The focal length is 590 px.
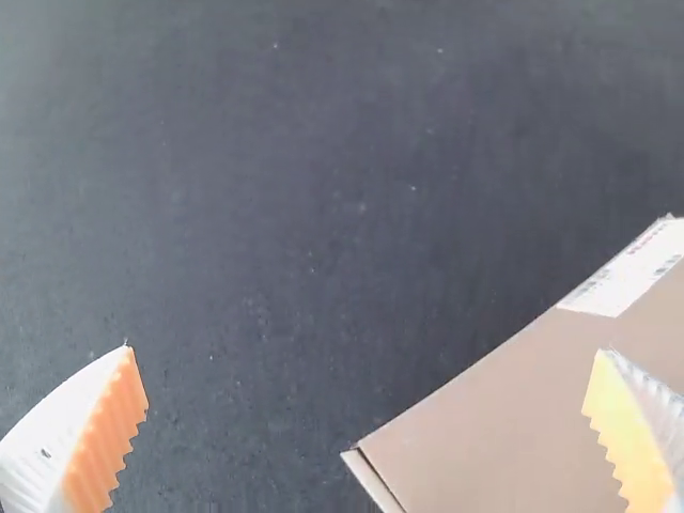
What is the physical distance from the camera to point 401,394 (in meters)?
0.297

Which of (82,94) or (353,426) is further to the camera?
(82,94)

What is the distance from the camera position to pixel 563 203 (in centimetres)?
33.8

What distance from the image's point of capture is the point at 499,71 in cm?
38.4

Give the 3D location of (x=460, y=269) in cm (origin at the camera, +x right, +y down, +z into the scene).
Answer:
(5.0, 0.1, 32.4)

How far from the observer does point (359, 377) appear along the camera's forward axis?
0.993 ft

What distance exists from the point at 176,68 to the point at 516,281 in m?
0.291

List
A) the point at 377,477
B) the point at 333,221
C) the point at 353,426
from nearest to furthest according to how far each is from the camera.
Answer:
1. the point at 377,477
2. the point at 353,426
3. the point at 333,221

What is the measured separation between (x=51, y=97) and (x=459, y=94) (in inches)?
13.01

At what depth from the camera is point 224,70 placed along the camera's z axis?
0.400 m

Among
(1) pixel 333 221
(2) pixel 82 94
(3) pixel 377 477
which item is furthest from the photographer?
(2) pixel 82 94

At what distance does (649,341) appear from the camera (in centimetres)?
20.9

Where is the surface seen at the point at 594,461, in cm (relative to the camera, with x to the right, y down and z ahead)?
(8.2, 7.0, 18.9)

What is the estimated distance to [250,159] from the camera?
36.3 cm

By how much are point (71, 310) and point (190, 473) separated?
0.131 m

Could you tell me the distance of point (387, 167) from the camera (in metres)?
0.355

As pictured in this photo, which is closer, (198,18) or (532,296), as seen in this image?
(532,296)

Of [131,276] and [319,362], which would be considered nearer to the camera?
[319,362]

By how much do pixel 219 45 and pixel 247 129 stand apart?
0.095 m

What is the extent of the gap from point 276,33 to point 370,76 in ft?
0.292

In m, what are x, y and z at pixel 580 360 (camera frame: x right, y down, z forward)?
(0.080, 0.035, 0.208)

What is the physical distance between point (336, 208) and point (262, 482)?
0.162 metres

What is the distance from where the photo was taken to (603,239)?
0.326m
